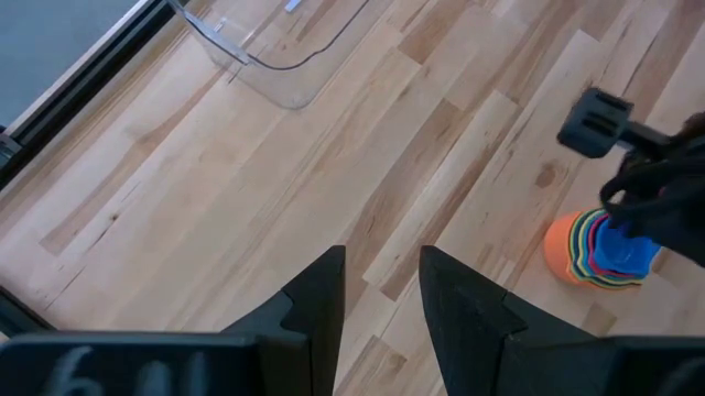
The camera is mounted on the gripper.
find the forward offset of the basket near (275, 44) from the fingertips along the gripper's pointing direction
36.9 cm.
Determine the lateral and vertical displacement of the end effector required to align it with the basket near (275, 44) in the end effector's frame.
10.6 cm left, then 8.7 cm up.
